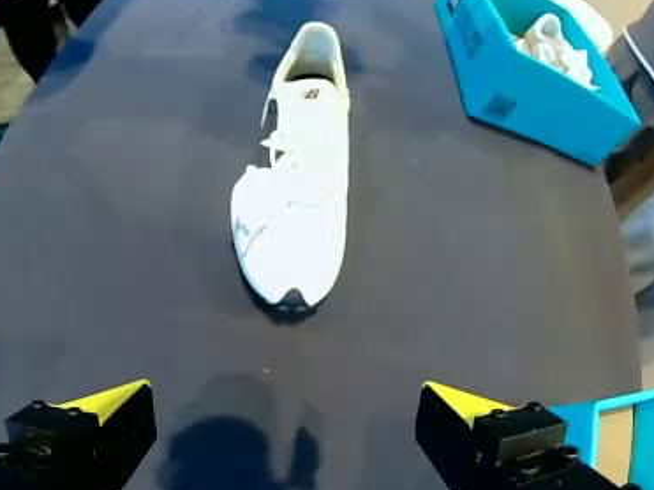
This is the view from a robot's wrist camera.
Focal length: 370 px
The width of the white shoe @ (288, 200) is 0.088m.
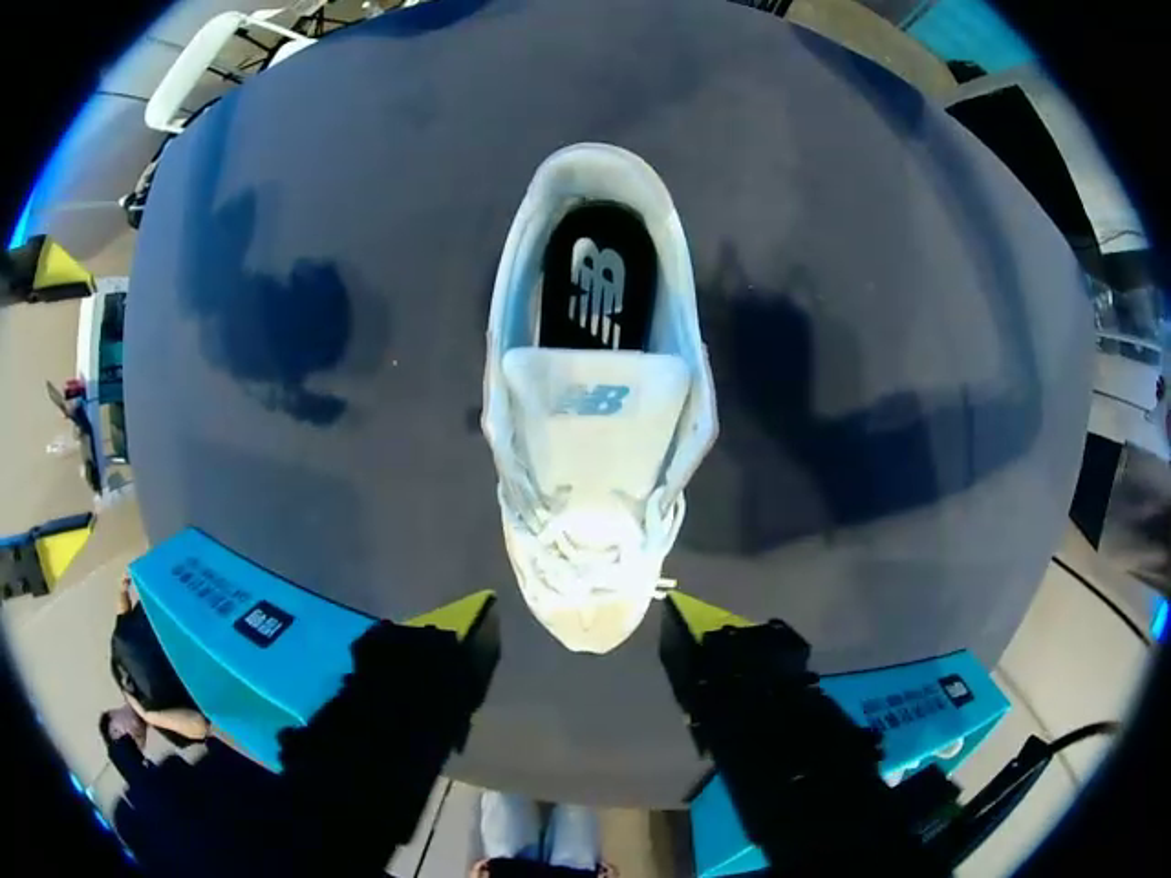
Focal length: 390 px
The width of the shoe @ (599, 394) is 0.091m.
